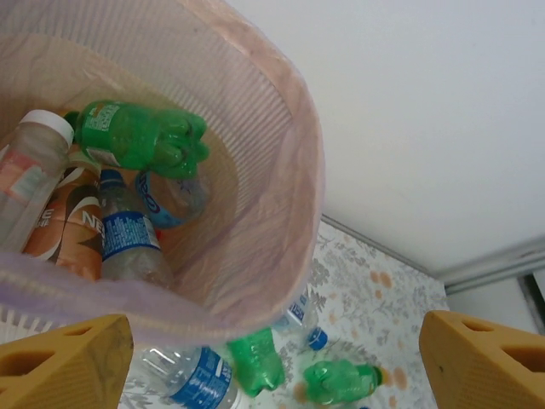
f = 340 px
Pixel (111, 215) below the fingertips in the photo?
No.
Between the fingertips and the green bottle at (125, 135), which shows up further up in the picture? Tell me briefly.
The green bottle at (125, 135) is further up in the picture.
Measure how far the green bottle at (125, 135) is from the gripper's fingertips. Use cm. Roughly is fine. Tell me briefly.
The green bottle at (125, 135) is 24 cm away.
